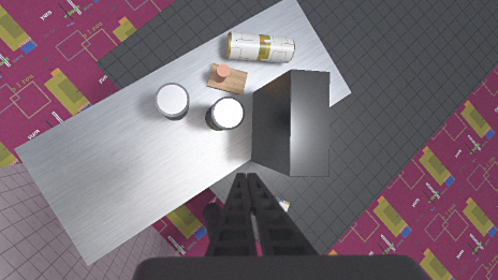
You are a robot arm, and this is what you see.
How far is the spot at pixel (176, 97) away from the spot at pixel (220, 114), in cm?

7 centimeters

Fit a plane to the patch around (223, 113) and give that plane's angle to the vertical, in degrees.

90°

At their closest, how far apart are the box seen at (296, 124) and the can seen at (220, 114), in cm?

5 centimeters

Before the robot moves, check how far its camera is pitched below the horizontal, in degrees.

76°

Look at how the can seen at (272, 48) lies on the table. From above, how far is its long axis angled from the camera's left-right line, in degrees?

2°

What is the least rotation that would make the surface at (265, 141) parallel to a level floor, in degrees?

90°

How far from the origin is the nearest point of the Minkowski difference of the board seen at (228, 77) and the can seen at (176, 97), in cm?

5 centimeters

